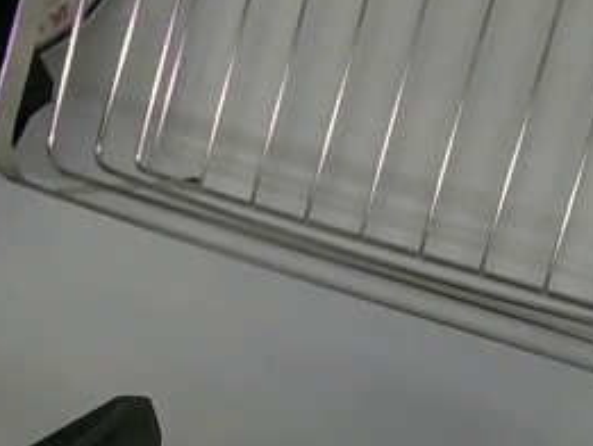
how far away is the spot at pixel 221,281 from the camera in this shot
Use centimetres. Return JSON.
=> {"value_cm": 47.4}
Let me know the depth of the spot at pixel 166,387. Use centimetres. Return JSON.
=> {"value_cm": 48.3}
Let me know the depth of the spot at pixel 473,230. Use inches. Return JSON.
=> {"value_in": 16.4}
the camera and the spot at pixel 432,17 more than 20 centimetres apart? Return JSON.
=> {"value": true}
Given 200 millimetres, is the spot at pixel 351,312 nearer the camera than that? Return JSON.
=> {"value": false}
